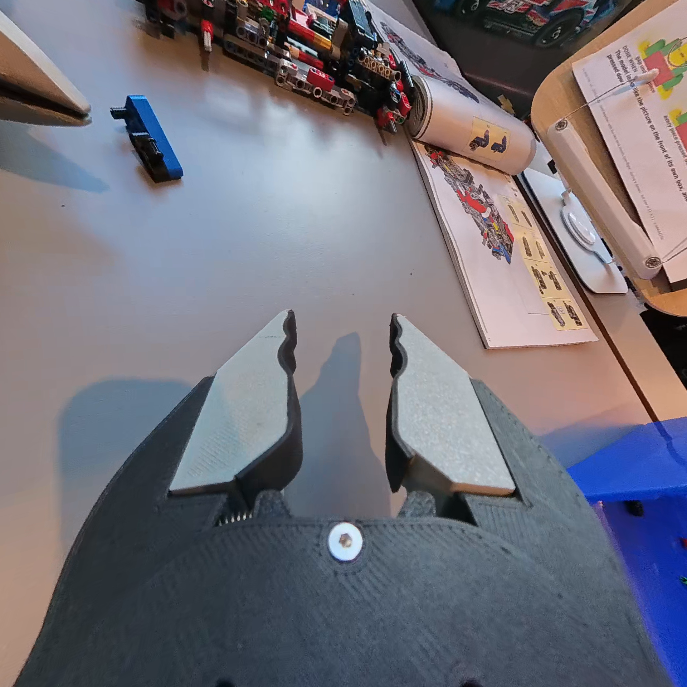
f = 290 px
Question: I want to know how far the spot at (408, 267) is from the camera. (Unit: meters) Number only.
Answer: 0.236

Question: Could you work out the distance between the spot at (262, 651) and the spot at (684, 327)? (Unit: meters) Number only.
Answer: 2.304

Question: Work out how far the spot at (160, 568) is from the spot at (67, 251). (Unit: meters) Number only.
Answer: 0.147

